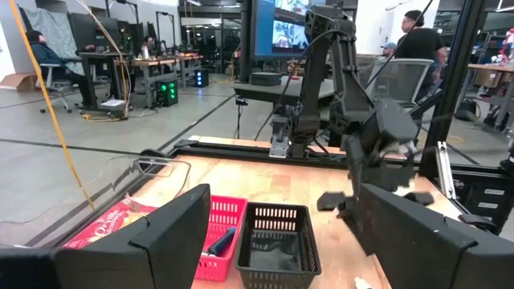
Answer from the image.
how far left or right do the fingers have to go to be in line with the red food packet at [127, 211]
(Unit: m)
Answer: left: 0.245 metres
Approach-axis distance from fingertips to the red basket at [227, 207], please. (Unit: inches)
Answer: 12.6 inches
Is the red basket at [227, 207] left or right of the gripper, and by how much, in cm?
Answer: left: 7.0 centimetres
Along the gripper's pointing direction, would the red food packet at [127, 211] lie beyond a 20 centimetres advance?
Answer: yes
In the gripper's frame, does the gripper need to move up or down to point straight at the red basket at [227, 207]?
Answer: down
